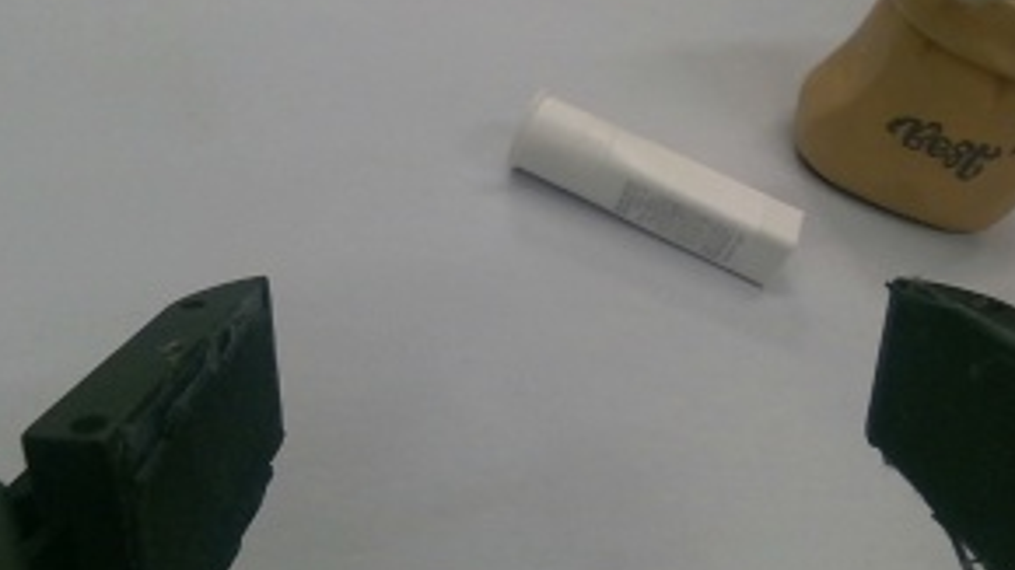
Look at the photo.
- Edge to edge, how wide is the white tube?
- 2.6 cm.
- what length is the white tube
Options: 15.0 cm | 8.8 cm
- 8.8 cm
